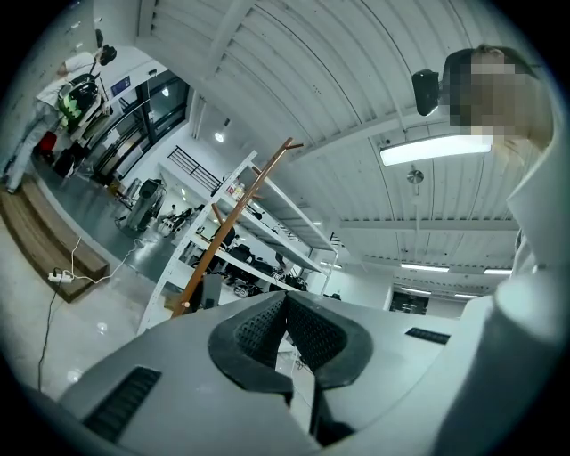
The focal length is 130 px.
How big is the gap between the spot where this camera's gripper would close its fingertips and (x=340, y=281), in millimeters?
6139

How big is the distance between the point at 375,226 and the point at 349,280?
3.475m

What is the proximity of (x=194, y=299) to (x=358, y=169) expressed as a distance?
7.613 feet

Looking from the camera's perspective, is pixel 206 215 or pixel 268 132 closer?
pixel 206 215

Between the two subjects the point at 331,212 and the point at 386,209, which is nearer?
the point at 386,209

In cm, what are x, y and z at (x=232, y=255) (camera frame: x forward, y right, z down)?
(117.3, -46.2, 26.3)

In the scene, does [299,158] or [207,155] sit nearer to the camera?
[299,158]

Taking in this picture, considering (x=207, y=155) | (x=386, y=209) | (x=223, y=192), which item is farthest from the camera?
(x=207, y=155)

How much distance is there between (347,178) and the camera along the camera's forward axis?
2.055 meters

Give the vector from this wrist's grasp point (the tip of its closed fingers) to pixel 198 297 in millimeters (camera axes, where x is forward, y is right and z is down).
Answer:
(287, -310, 200)

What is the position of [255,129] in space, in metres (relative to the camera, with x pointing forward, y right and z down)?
(1.729, -0.421, -1.445)

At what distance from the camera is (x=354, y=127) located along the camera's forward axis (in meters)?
1.277

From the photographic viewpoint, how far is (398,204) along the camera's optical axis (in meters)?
1.895

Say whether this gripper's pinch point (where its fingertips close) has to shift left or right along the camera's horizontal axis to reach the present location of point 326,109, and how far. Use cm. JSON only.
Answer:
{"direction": "right", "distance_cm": 50.7}

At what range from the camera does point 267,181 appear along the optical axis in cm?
132.1

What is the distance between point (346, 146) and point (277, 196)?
1.206 metres

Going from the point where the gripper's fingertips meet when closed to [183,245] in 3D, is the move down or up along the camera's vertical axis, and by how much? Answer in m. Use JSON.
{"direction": "down", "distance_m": 0.088}

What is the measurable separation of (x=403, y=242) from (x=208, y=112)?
7396 mm

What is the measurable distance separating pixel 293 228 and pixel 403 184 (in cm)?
183.5

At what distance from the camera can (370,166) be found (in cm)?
165.9

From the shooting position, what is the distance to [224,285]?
1.518 meters

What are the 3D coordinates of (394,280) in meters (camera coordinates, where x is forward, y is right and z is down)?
(4.247, 4.432, 2.138)

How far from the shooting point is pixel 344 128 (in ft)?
4.560

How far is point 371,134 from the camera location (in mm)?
1139

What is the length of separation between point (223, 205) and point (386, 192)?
2386 mm

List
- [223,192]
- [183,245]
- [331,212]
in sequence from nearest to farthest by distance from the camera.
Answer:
1. [183,245]
2. [223,192]
3. [331,212]

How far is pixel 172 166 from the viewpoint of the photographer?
4.520 m
